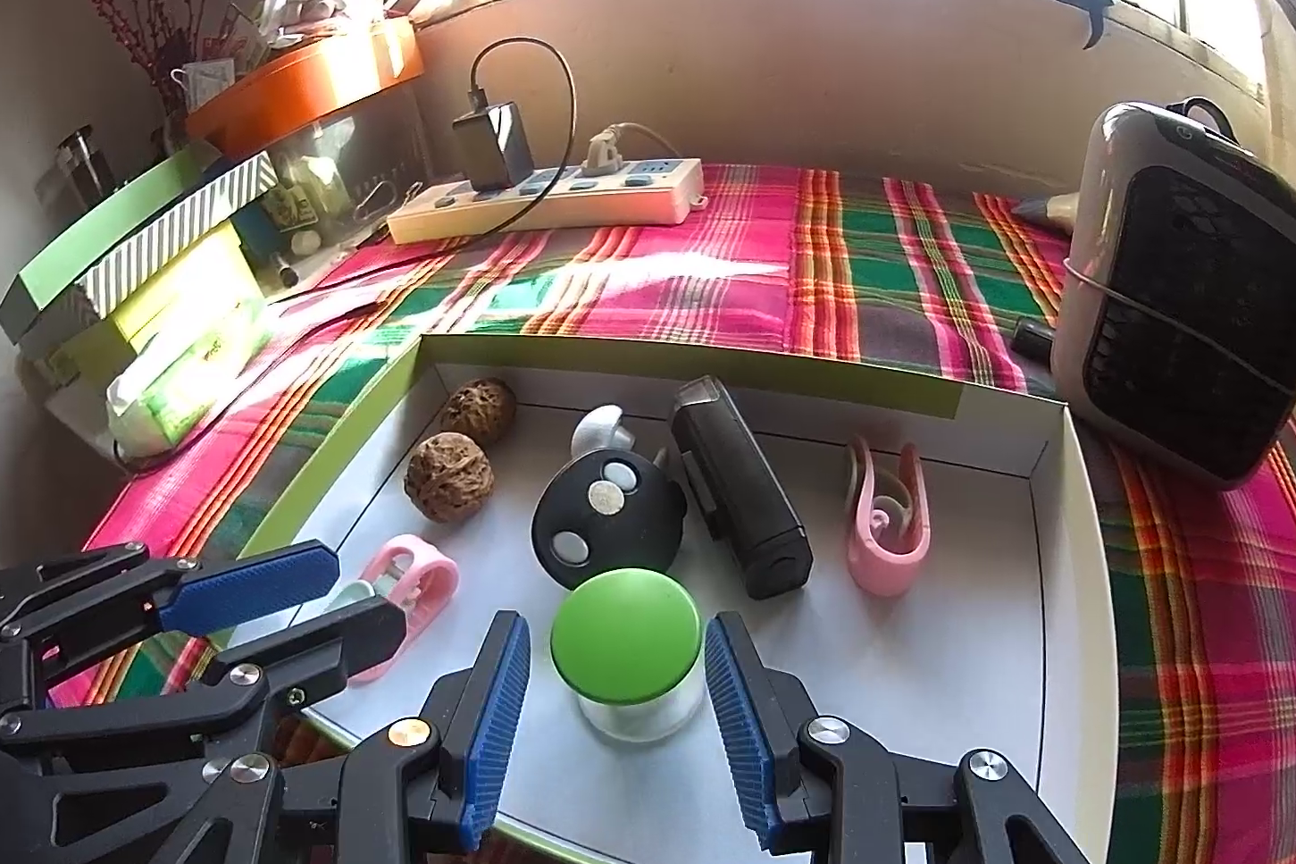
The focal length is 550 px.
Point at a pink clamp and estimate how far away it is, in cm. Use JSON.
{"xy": [884, 524], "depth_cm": 13.5}
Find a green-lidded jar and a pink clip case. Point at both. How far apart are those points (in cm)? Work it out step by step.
Green-lidded jar: pixel (627, 636), depth ≈ 11.4 cm
Pink clip case: pixel (410, 591), depth ≈ 14.9 cm
Gap across the image ≈ 6.1 cm
Depth gap = 14.9 − 11.4 = 3.5 cm
Straight-line distance = √(gap across the image² + depth gap²) = √(6.1² + 3.5²) = 7.0 cm
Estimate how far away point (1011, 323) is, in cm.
21.0
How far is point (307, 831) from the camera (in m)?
0.060
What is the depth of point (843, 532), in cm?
15.4
